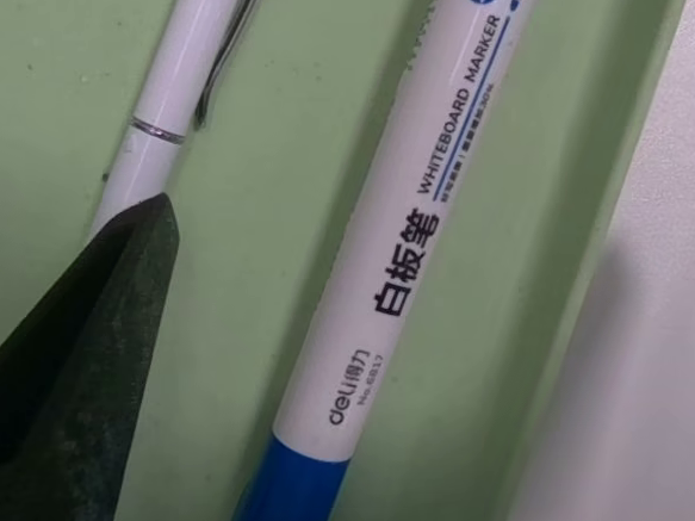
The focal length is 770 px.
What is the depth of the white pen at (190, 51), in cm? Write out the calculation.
Actual size ≈ 1.0 cm
Edges: (160, 40), (222, 64)
Size in the image = √((222 − 160)² + (64 − 40)²) = 66 px
Distance from the camera = focal length × actual size ÷ size in the image = 770 × 1.0 ÷ 66 = 11.7 cm
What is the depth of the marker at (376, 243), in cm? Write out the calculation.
Actual size ≈ 1.4 cm
Edges: (346, 231), (426, 263)
Size in the image = √((426 − 346)² + (263 − 231)²) = 86 px
Distance from the camera = focal length × actual size ÷ size in the image = 770 × 1.4 ÷ 86 = 12.5 cm
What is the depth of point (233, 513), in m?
0.146
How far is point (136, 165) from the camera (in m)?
0.126
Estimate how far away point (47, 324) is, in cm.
8.7
